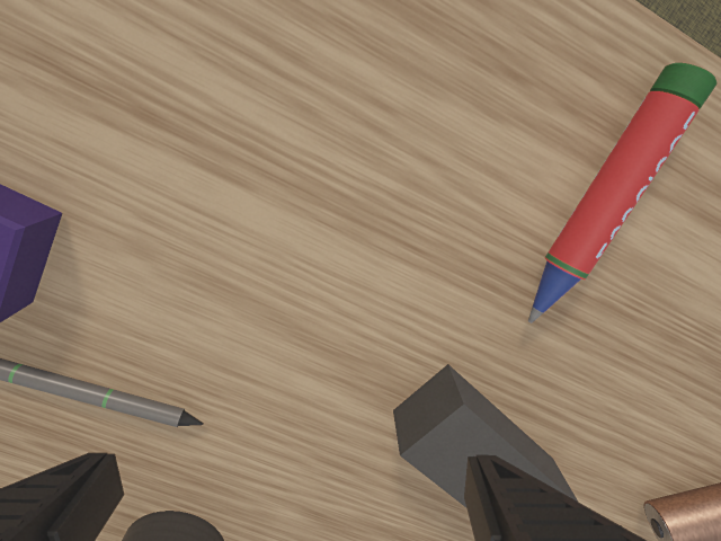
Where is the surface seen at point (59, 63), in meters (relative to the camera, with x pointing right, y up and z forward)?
(-0.089, 0.061, 0.131)

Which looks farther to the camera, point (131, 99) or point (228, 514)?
point (228, 514)

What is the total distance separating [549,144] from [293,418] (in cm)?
13.8

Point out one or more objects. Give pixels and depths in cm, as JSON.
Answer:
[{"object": "pen", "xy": [95, 395], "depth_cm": 16.4}, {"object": "block", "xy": [463, 431], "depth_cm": 15.2}, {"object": "marker", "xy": [623, 179], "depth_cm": 13.4}]

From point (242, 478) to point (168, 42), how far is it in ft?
0.54

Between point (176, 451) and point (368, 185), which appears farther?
point (176, 451)

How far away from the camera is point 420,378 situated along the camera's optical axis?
173 mm

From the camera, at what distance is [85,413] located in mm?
174

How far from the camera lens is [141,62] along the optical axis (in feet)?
0.43

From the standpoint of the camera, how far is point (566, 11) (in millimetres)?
131

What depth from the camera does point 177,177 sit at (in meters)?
0.14

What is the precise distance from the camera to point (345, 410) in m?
0.18

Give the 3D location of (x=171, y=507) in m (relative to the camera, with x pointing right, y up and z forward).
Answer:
(-0.082, -0.103, 0.192)

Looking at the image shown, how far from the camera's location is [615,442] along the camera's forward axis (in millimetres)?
187

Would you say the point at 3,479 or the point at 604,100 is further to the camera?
the point at 3,479

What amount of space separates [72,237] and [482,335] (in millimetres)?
149

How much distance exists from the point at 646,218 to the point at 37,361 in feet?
0.74

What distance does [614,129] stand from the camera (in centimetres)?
14.2
